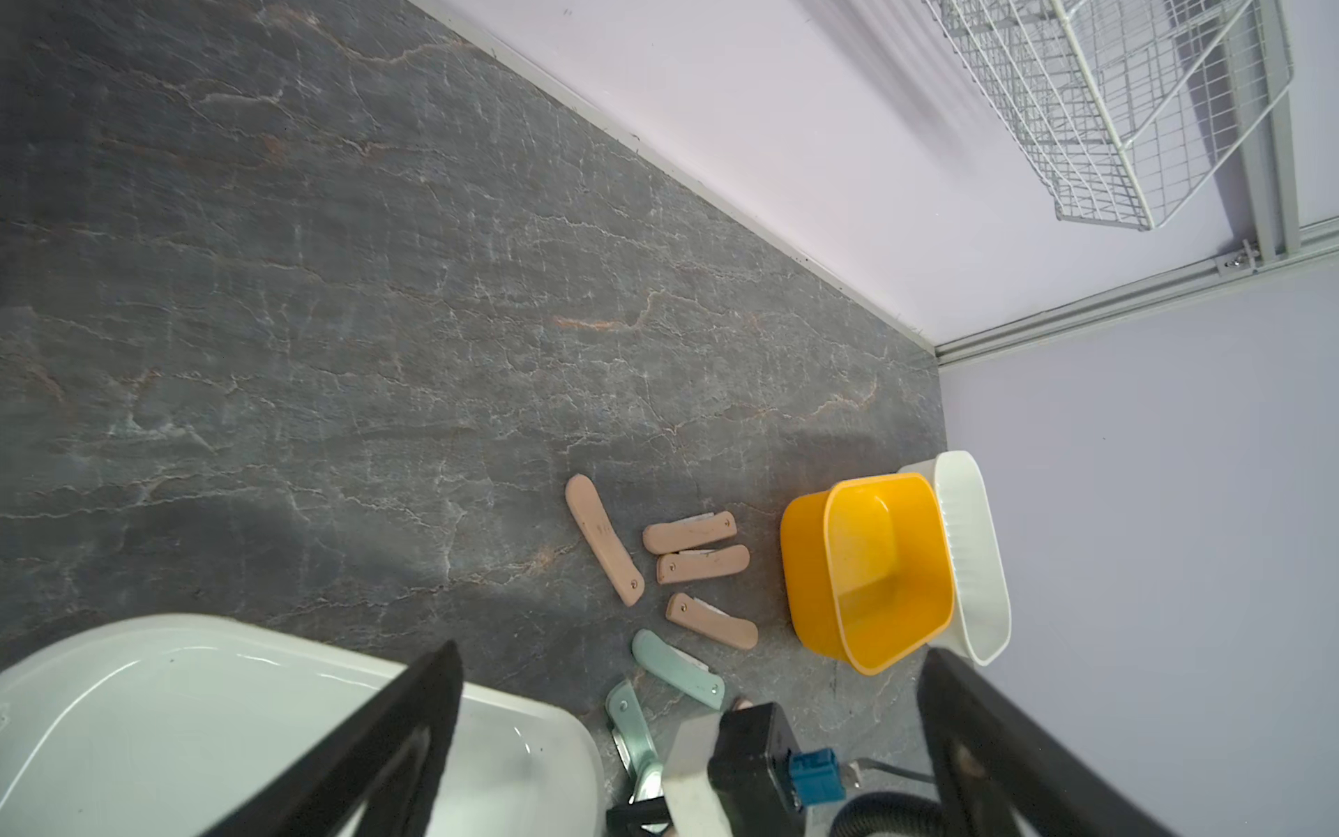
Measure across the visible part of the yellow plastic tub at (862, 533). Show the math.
Physical span ≈ 19.5 cm
Opposite edges: (851, 479), (884, 668)
Apparent span = √((884 − 851)² + (668 − 479)²) = 192 px
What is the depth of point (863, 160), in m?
0.514
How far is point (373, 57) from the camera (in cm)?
32.2
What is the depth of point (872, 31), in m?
0.402
